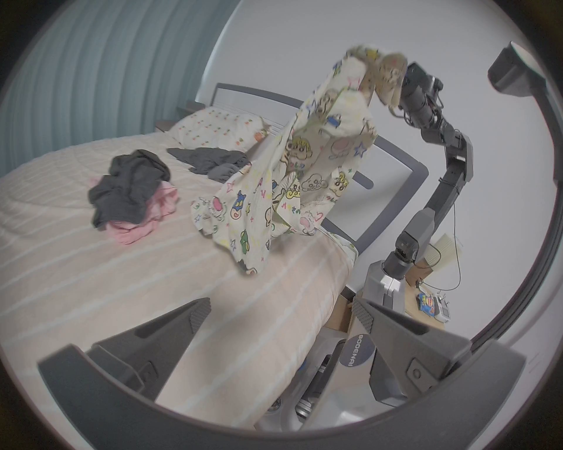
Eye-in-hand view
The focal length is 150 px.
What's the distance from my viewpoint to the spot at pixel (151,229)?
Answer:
13 inches
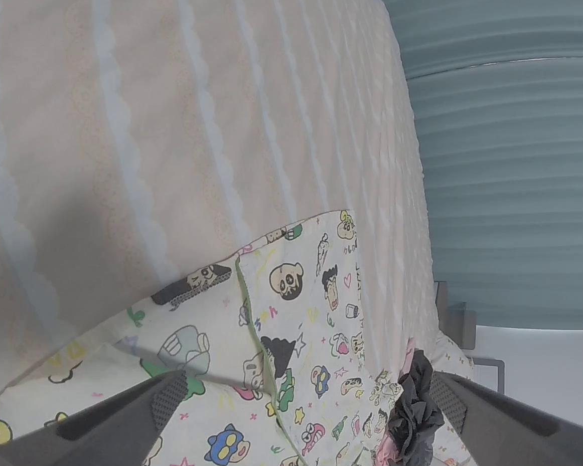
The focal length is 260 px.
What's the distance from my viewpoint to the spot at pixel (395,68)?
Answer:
31 inches
